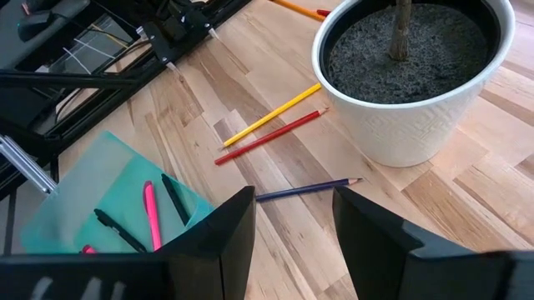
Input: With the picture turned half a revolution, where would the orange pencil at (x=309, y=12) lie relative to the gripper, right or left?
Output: left
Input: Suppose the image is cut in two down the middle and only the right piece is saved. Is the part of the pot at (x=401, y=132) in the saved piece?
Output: yes
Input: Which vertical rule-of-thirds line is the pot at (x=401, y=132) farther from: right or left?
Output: left
